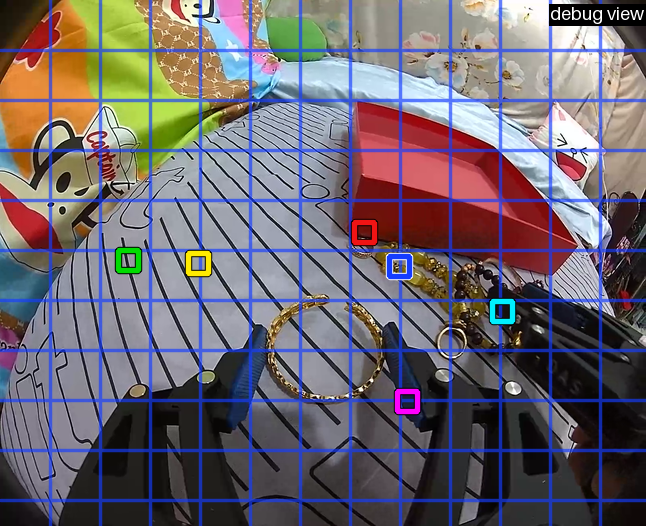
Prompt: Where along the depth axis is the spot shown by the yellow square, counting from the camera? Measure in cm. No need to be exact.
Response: 15cm.

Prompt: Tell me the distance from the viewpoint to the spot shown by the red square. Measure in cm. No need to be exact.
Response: 18cm.

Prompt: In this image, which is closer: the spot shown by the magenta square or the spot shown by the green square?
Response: The spot shown by the magenta square.

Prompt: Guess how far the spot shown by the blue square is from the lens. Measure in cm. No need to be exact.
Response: 16cm.

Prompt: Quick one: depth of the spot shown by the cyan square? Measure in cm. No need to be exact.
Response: 13cm.

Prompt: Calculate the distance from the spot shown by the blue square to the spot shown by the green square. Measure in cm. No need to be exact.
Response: 19cm.

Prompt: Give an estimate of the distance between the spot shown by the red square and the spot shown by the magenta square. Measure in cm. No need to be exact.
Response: 12cm.

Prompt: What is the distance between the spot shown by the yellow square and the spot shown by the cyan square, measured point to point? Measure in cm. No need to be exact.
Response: 20cm.

